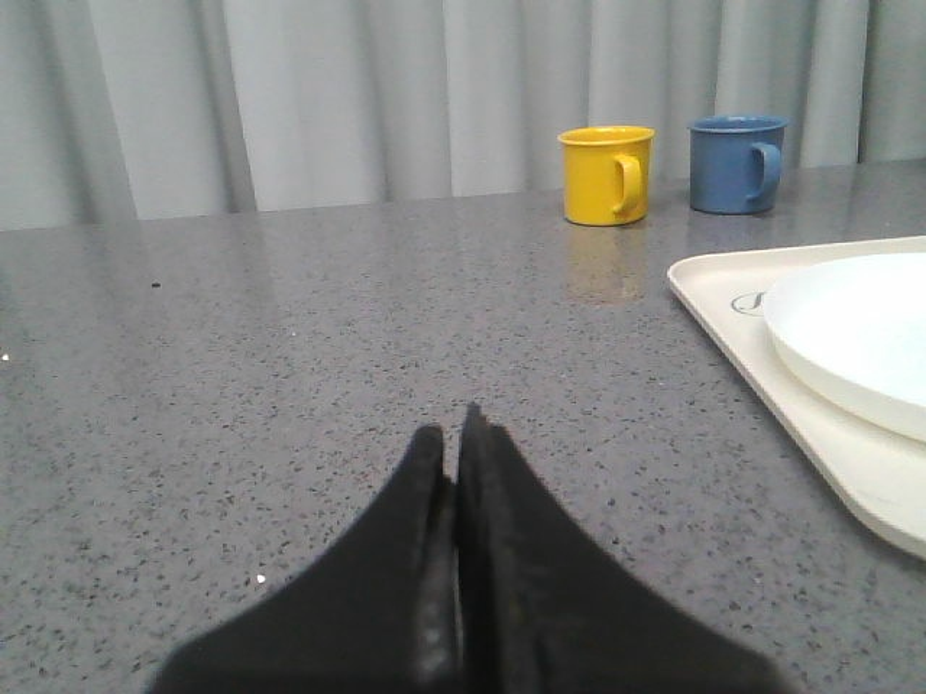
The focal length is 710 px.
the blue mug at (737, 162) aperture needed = 71 mm
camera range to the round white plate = 340 mm
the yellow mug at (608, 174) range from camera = 544 mm
